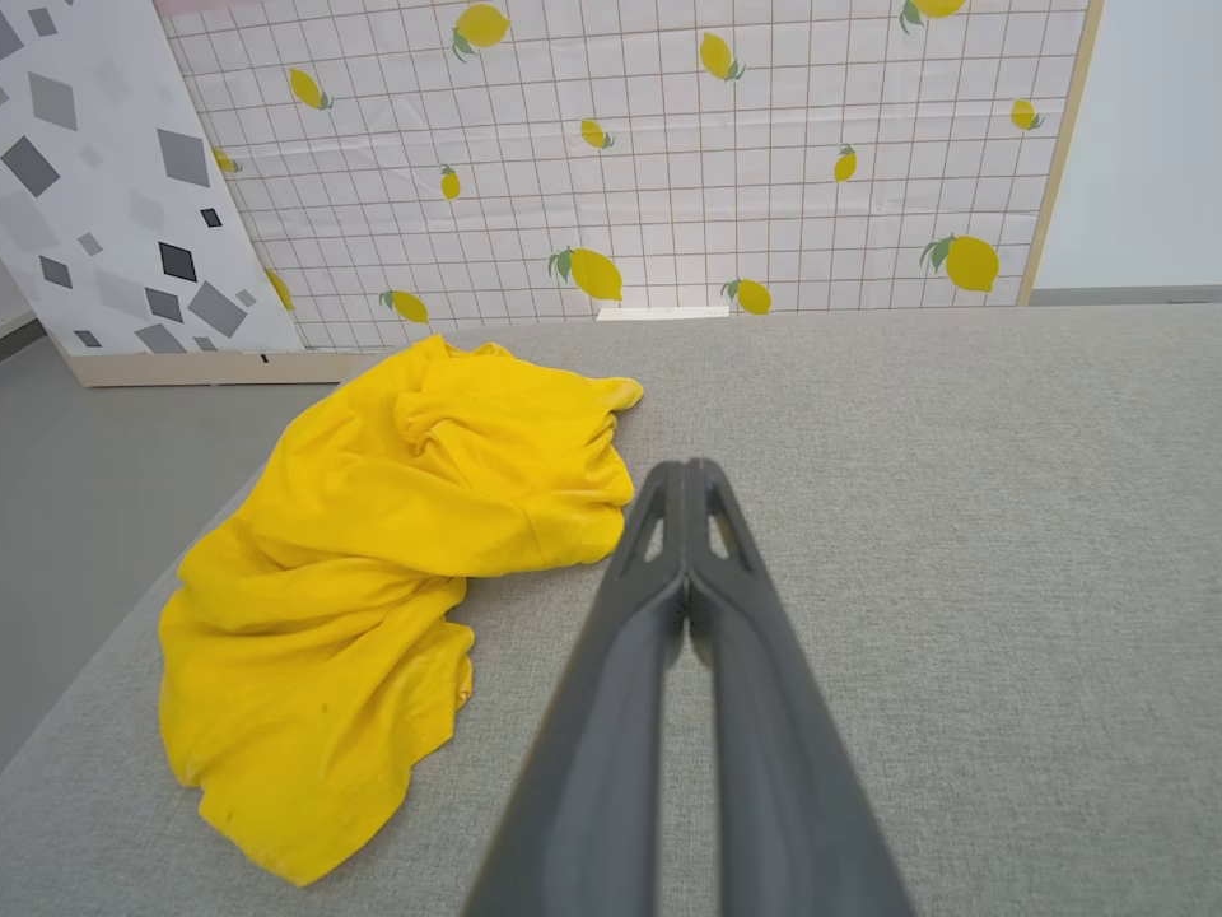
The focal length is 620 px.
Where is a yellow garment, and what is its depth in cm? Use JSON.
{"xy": [303, 689], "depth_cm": 22.6}
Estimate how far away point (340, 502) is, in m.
0.281
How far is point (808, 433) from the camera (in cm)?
35.1
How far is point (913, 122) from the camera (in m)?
0.836
